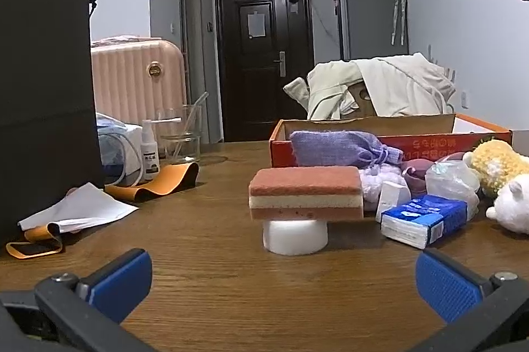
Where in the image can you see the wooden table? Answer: (204, 252)
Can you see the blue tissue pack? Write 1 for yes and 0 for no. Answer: 1
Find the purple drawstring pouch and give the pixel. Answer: (335, 149)
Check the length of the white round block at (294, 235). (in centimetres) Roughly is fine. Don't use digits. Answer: Six centimetres
